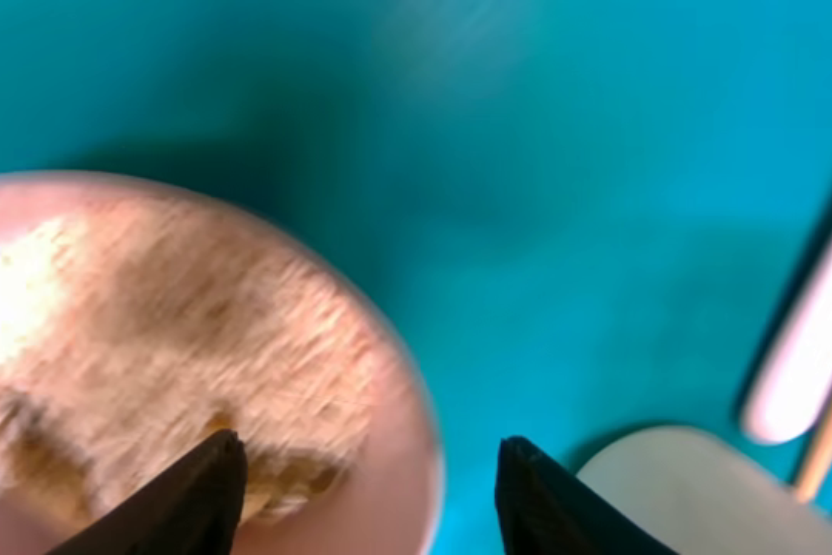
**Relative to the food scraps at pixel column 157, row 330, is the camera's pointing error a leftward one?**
no

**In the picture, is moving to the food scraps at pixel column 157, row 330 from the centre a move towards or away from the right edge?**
away from

